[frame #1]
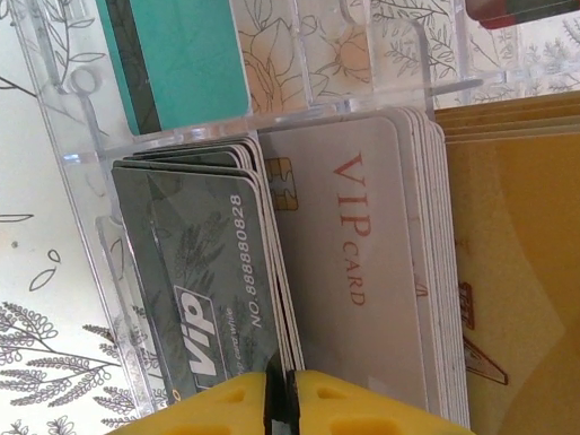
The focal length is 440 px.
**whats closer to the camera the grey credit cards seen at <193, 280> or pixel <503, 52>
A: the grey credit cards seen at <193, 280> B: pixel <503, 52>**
A

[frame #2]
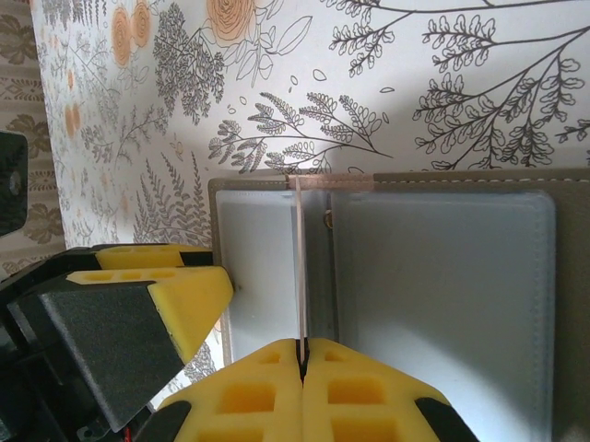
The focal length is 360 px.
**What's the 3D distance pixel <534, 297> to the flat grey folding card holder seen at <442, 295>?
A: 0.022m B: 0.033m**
A

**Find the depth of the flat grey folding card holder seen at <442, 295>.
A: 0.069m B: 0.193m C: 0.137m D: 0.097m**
D

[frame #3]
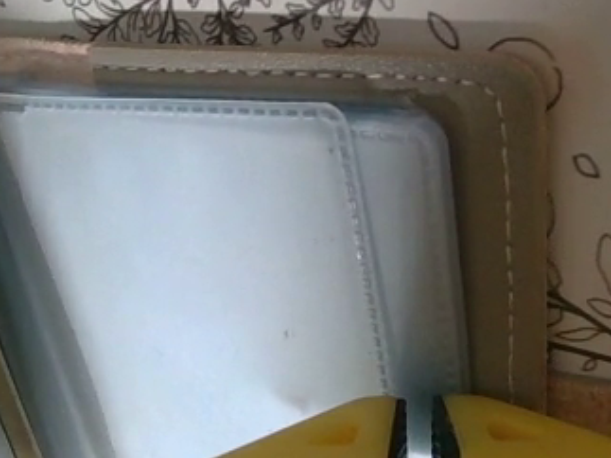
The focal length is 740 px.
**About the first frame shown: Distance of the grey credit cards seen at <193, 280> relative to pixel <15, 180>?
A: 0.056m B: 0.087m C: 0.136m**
A

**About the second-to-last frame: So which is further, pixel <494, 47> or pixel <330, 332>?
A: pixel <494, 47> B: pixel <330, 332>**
B

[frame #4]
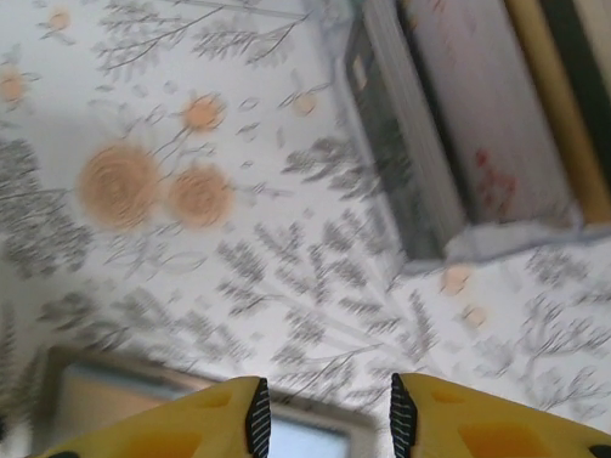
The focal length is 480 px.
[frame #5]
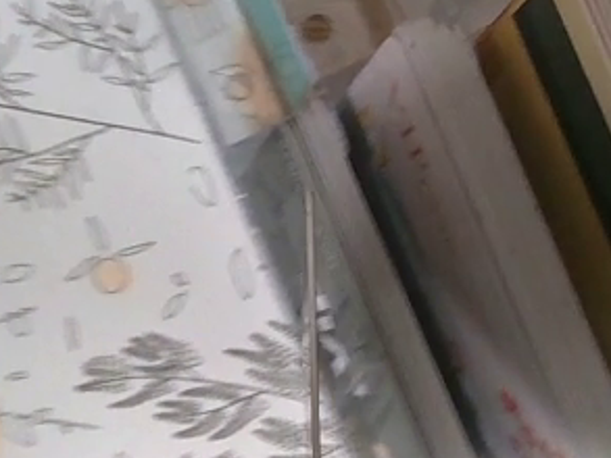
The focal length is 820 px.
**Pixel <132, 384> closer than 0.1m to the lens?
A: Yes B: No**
B

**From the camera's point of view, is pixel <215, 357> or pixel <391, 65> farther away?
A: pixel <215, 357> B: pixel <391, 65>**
A

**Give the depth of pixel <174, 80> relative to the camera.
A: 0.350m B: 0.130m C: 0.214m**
C

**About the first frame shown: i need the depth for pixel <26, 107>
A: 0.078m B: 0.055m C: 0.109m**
C

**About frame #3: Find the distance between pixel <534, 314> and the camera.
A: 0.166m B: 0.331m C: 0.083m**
C

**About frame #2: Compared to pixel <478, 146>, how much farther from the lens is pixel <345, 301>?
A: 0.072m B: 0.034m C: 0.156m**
B

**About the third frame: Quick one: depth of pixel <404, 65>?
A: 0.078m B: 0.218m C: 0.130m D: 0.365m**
A

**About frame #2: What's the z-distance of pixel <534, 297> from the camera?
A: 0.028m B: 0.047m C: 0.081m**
C

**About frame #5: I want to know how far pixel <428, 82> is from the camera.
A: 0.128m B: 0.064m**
A

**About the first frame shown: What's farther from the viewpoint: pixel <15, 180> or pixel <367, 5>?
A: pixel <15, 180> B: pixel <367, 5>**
B

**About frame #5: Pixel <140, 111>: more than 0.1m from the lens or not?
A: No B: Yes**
B

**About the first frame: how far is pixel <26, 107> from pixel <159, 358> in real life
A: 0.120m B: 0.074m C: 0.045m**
B

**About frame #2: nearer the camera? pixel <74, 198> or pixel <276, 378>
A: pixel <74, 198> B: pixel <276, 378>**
B

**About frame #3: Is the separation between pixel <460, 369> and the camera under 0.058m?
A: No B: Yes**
A

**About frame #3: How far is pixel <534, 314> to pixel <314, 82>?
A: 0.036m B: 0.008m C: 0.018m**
A

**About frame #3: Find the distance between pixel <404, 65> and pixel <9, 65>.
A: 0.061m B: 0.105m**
A

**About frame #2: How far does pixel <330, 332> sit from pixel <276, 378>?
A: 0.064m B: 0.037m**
A

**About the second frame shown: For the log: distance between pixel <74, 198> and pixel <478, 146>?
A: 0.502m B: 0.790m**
A

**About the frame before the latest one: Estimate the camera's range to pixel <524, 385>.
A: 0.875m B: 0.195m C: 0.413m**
B

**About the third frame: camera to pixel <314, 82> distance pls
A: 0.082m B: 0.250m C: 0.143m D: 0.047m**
A

